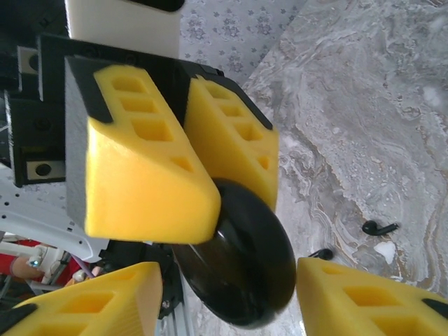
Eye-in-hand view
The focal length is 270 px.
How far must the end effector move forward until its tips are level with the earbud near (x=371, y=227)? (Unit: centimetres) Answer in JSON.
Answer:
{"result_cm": 15.4}
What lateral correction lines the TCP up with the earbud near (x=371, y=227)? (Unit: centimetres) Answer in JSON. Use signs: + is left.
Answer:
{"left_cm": -14.8}
